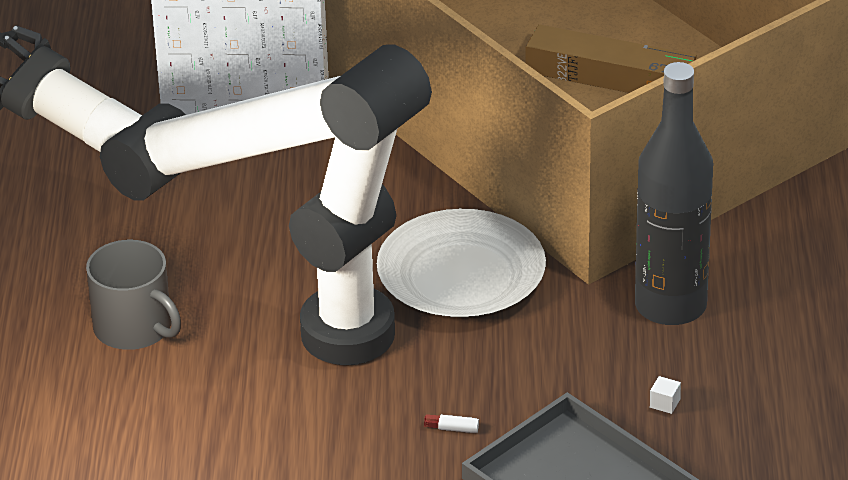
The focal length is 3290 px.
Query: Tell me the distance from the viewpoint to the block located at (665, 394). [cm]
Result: The block located at (665, 394) sits about 331 cm away.
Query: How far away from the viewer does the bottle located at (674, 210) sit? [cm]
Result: Approximately 334 cm.
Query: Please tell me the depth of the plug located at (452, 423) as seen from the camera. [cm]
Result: 331 cm, roughly.
